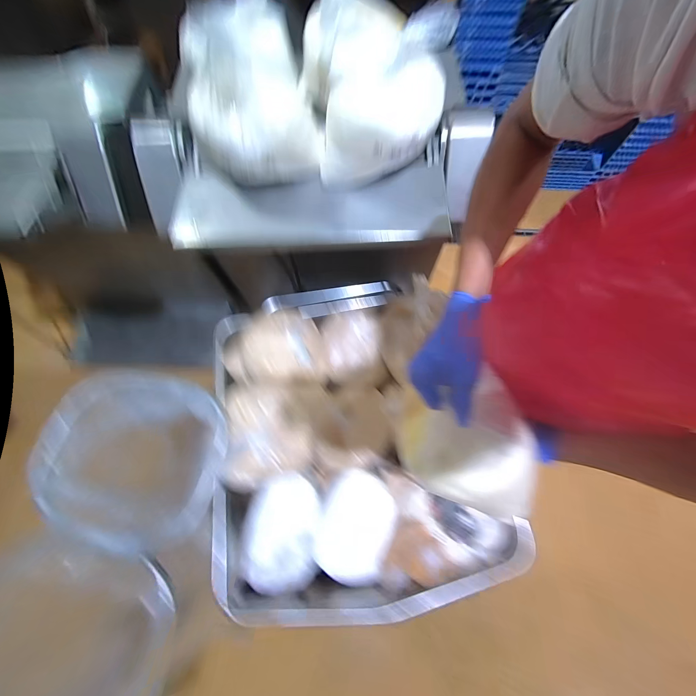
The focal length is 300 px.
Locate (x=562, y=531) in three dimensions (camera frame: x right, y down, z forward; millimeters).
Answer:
(1303, 1113, 1810)

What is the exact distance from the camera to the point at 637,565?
5.477ft

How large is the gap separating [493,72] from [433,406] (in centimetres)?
184.6

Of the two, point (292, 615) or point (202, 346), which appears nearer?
point (292, 615)

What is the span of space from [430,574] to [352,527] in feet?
0.696

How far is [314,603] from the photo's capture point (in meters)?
0.614

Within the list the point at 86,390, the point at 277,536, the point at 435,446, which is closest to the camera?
the point at 435,446

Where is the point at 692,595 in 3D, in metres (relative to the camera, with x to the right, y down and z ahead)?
(1.804, 1.296, 1.561)

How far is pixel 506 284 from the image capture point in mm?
415

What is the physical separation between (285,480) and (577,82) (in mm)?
883

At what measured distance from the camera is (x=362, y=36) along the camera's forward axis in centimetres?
64.4

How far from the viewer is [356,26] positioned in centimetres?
62.9

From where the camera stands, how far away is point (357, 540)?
0.748 m

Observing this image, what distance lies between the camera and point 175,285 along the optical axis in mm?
1386

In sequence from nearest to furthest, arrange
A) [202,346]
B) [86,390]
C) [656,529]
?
[86,390]
[202,346]
[656,529]

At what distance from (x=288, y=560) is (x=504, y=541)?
500 mm

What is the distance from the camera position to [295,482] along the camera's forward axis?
32.18 inches

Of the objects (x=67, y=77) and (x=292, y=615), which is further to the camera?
(x=67, y=77)

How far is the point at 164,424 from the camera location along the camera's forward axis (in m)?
0.735

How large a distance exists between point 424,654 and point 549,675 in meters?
0.556

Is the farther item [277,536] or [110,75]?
[110,75]

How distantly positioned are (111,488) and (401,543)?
0.624 metres

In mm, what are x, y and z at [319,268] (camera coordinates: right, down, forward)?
(-87, -239, 895)
